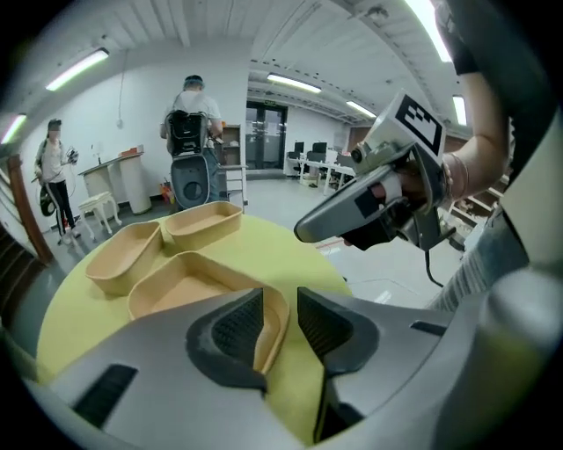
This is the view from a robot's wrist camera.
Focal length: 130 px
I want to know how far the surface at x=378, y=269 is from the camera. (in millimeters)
1120 mm.
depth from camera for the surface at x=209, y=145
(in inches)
40.0 in.
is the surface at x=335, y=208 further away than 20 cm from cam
No.
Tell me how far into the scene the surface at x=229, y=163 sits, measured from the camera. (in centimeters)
185.4 cm.
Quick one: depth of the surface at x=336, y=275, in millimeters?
201 mm.
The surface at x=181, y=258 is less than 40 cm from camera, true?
Yes.
